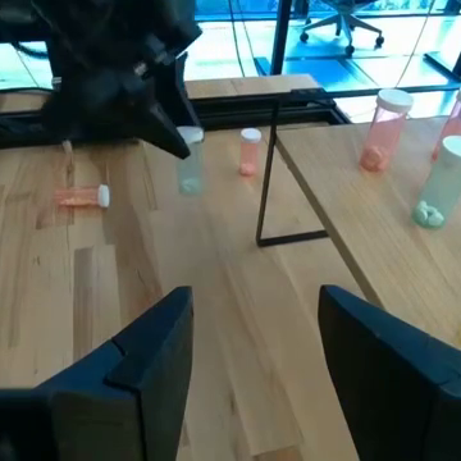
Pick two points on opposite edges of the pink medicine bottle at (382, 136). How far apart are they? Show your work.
Physical size ≈ 6.4 cm
Opposite edges: (371, 170), (398, 90)
Size in the image = √((398 − 371)² + (170 − 90)²) = 84 px
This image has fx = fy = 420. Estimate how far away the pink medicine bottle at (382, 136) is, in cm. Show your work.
Distance from the camera = focal length × physical size / size in the image = 420 × 6.4 / 84 = 32.0 cm
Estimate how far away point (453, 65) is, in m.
3.052
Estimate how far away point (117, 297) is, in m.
0.416
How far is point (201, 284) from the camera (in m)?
0.435
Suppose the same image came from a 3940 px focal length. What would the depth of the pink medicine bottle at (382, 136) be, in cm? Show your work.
Distance from the camera = focal length × physical size / size in the image = 3940 × 6.4 / 84 = 300.2 cm
